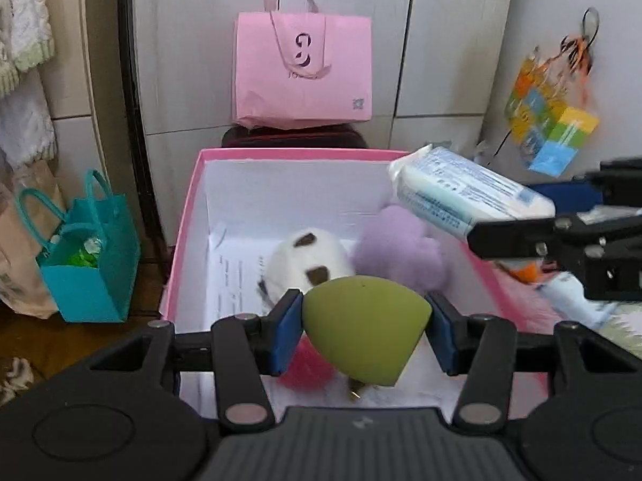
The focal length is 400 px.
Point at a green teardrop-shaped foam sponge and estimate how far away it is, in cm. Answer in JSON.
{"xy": [366, 325], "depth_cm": 12.2}
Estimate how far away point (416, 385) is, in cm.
27.6
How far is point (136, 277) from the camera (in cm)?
105.0
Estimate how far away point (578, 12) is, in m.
0.832
